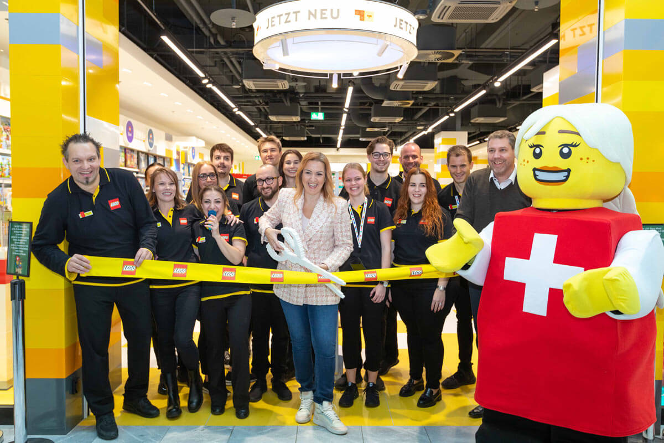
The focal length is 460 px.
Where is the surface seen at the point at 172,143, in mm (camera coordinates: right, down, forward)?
(-4680, -2287, 13633)

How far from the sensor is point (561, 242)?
1.80 m

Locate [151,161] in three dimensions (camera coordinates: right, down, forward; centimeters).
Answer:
(-454, -151, 1168)

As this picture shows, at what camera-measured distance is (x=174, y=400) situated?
3.15 m

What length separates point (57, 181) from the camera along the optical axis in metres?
2.88

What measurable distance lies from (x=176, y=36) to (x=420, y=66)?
5342 millimetres

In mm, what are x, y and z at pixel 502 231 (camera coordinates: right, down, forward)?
(729, 44, 1979)

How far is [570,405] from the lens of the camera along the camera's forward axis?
177cm

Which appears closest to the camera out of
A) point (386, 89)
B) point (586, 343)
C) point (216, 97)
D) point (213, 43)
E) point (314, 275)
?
point (586, 343)

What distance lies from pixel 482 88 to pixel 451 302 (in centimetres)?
931

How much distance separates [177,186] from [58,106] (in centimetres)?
85

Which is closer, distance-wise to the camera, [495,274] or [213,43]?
[495,274]

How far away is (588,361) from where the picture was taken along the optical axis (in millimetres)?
1741

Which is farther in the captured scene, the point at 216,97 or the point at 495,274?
the point at 216,97

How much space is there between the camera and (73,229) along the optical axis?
2744 mm

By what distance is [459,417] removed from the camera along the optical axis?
3.15 m

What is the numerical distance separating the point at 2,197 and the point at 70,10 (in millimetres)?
1526

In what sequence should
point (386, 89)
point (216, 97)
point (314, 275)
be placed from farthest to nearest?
point (216, 97) > point (386, 89) > point (314, 275)

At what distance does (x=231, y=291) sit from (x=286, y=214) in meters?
0.66

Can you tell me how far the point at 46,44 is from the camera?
2.80 metres

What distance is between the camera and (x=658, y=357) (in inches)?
110

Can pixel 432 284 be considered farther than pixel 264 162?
No

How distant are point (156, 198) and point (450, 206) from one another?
2265 millimetres
